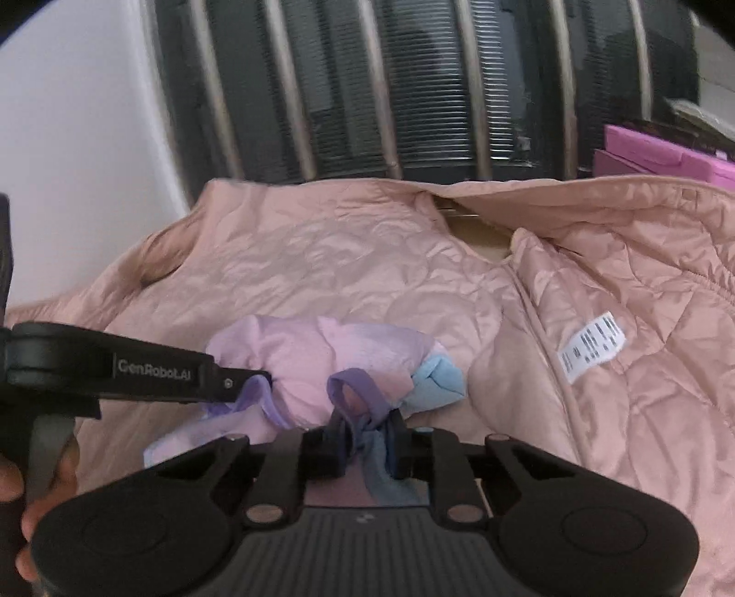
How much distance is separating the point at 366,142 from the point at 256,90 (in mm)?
210

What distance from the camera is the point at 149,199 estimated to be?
23.46 inches

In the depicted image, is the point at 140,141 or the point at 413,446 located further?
the point at 140,141

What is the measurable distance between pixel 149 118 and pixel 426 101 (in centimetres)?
61.0

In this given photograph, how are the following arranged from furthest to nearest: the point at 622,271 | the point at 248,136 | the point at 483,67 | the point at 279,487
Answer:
the point at 248,136
the point at 483,67
the point at 622,271
the point at 279,487

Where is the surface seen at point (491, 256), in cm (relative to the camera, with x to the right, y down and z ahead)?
(11.8, -7.6, 30.9)

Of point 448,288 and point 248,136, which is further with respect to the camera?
point 248,136

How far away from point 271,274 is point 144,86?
65.1cm

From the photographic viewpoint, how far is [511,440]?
87 mm

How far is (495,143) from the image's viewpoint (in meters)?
0.44

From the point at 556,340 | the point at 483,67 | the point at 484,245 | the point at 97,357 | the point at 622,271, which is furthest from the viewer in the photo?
the point at 483,67

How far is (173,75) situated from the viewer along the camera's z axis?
0.44 metres

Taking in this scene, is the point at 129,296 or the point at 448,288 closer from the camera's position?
the point at 448,288

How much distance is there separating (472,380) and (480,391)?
0.034ft

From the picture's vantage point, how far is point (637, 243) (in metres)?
0.22

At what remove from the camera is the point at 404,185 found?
429 mm

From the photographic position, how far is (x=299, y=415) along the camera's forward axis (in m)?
0.15

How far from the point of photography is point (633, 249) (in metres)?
0.22

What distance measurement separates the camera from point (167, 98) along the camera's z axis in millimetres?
446

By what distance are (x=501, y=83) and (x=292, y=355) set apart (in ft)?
1.71

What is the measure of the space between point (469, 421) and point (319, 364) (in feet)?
0.27

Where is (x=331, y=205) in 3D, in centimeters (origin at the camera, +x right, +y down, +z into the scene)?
(-5.4, -18.5, 46.3)

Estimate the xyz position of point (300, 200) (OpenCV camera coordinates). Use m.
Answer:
(-0.102, -0.198, 0.471)
